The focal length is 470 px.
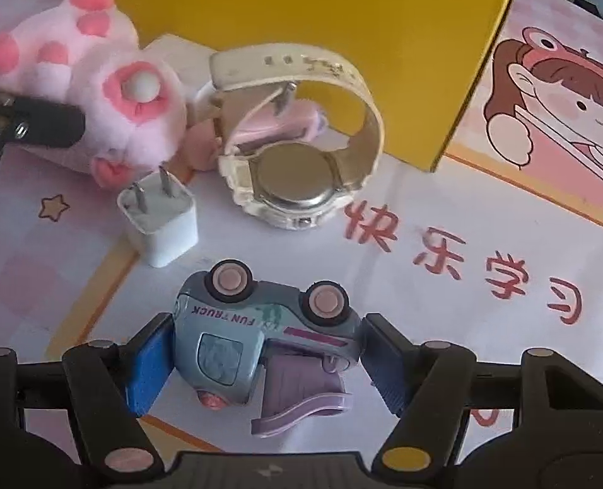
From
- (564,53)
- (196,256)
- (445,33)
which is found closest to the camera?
(445,33)

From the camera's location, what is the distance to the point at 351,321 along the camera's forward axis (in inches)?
5.17

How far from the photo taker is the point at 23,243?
194mm

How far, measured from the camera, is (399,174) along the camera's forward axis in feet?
0.80

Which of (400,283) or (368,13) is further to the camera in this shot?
(400,283)

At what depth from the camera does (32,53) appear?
0.16 m

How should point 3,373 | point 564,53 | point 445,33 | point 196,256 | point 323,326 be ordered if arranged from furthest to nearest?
point 564,53 → point 196,256 → point 445,33 → point 323,326 → point 3,373

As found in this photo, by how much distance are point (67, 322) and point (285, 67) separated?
13.5 cm

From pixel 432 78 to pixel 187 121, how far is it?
11.6 cm

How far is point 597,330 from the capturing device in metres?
0.21

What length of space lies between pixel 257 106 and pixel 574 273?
0.19 meters

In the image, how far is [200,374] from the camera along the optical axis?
0.411 feet

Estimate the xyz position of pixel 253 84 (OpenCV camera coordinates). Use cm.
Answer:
(-1.6, -5.4, 15.1)

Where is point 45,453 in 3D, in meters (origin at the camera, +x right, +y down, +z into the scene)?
(-0.034, 0.029, 0.052)

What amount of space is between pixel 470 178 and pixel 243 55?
0.15 meters

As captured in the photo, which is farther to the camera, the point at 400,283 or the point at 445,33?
the point at 400,283

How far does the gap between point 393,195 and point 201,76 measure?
0.12 meters

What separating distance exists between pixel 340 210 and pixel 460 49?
95 millimetres

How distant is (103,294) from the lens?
0.19m

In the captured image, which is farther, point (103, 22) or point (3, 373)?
point (103, 22)

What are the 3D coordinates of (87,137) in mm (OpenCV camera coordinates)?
(-90, -45, 181)

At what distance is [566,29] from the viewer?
1.250ft

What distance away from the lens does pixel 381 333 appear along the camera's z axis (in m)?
0.12
